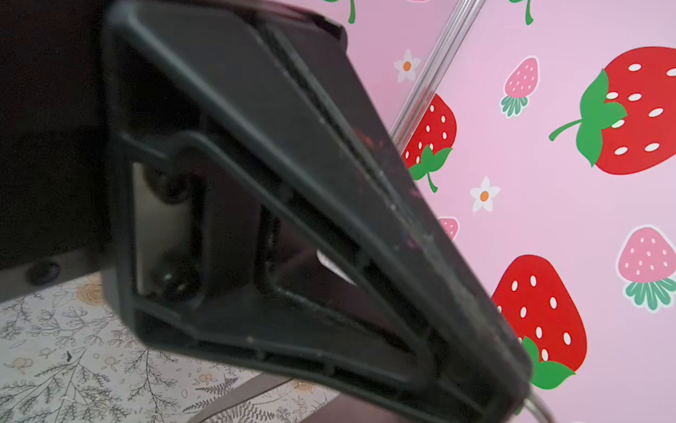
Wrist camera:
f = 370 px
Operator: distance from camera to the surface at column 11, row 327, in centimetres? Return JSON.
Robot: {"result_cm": 41.4}
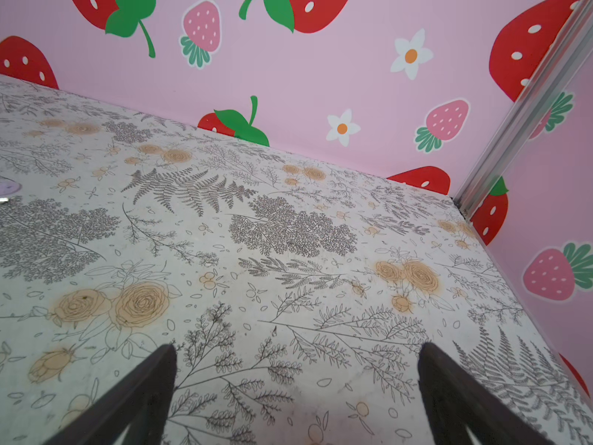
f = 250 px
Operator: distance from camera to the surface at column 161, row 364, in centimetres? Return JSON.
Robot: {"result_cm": 8.6}
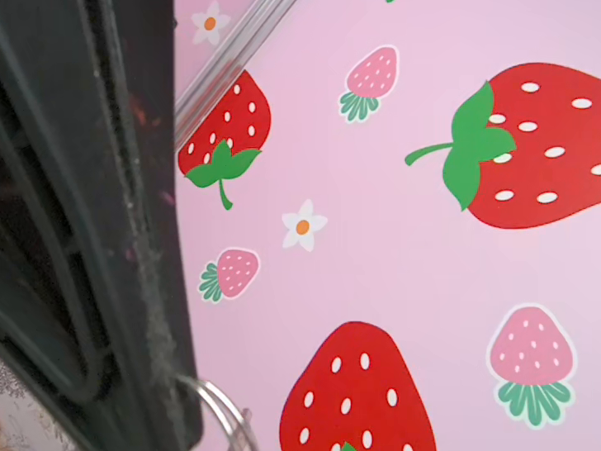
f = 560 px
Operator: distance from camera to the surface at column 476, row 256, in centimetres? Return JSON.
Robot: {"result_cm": 60.0}
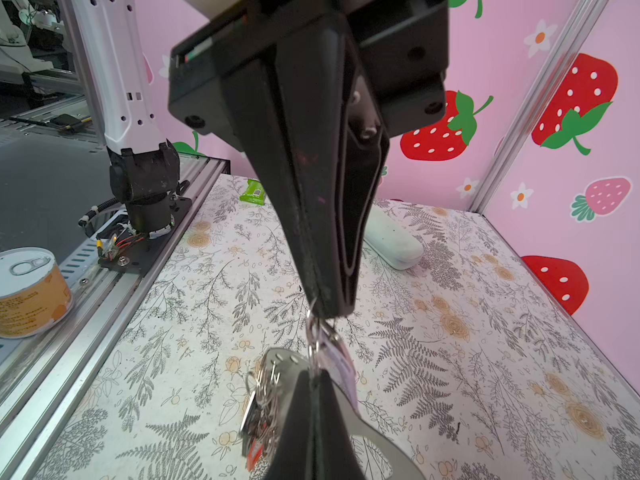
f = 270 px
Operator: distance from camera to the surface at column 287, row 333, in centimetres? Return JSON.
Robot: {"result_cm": 37.1}
